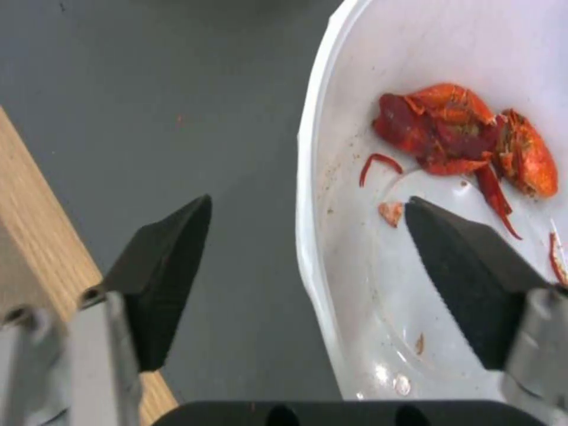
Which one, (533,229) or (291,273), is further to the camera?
(533,229)

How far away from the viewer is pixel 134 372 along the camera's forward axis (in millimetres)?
73

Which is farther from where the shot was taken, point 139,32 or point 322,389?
point 139,32

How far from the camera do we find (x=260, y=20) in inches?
9.23

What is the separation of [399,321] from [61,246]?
21.4 cm

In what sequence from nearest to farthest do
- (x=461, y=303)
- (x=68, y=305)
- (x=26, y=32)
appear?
(x=461, y=303)
(x=68, y=305)
(x=26, y=32)

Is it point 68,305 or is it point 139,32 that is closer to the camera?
point 68,305

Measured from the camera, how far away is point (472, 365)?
0.18 meters

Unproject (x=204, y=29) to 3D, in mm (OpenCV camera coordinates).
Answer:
(-64, -108, 226)

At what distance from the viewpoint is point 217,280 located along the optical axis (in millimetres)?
179

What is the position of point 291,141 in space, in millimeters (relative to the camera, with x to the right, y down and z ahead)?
(4, -38, 208)

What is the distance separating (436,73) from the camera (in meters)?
0.20

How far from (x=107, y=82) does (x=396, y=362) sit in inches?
9.59

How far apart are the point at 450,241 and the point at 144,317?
0.10 m

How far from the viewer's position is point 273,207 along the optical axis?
195 mm

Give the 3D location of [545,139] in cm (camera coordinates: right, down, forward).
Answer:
(18.2, -3.8, 20.0)

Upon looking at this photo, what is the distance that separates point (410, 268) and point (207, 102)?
0.17 meters

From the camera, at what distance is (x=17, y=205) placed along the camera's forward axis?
17.8 centimetres

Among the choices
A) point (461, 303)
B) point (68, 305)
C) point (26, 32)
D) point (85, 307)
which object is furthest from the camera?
point (26, 32)

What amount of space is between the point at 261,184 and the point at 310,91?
89 mm

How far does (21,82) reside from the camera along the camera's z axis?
0.20 m

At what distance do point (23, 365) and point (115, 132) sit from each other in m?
0.16

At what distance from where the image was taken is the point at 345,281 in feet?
0.61
